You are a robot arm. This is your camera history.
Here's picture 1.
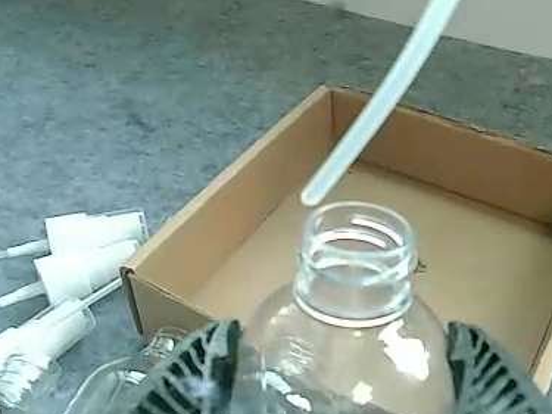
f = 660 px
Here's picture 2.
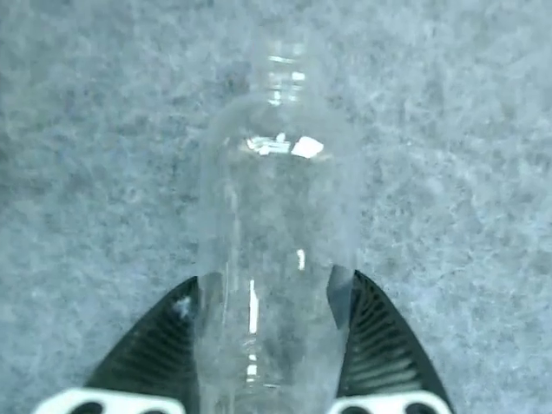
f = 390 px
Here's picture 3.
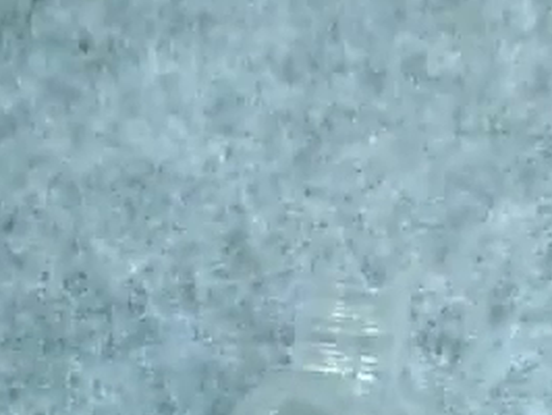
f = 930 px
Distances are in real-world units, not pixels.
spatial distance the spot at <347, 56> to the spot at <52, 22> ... 5 cm
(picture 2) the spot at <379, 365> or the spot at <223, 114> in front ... the spot at <379, 365>
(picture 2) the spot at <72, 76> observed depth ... 11 cm
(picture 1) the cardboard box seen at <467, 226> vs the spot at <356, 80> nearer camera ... the cardboard box seen at <467, 226>
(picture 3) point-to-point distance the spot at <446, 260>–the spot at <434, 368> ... 2 cm
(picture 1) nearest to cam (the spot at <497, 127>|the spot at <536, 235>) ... the spot at <536, 235>
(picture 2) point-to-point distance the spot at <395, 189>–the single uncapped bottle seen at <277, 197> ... 4 cm
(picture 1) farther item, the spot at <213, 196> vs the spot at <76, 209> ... the spot at <76, 209>
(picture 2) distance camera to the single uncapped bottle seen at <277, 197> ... 11 cm
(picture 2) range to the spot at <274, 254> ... 12 cm
